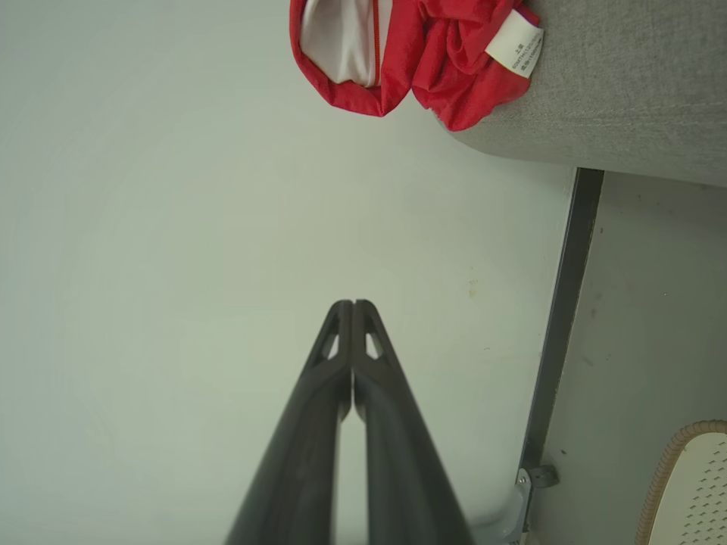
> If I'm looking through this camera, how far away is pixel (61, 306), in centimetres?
Looks like 56.5 centimetres.
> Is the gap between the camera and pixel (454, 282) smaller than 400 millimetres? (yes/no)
no
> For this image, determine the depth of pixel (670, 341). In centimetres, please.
Roughly 51.7 centimetres from the viewpoint.
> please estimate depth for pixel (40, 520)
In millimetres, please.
Approximately 697 millimetres.
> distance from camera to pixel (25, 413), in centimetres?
Depth: 61.5 centimetres.
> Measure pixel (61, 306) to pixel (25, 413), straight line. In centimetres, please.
Roughly 23.2 centimetres.
